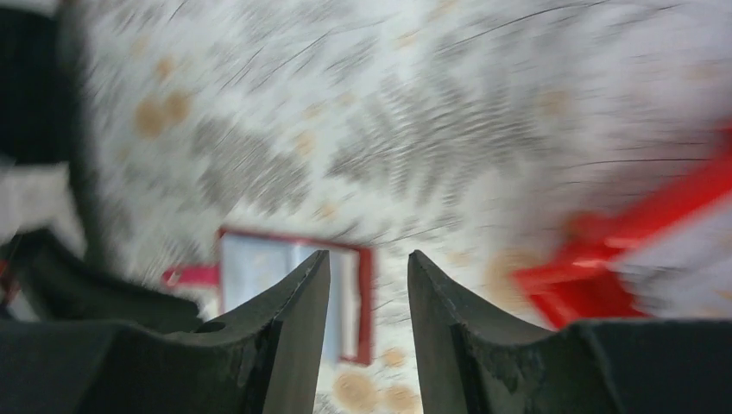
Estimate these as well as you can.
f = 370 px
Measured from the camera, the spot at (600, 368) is 30 millimeters away.
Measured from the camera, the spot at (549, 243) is 250 millimeters away.
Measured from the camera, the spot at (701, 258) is 200 millimeters away.
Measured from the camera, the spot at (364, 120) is 284 millimeters away.
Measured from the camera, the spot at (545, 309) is 221 millimeters away.
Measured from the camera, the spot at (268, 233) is 332 millimeters away.
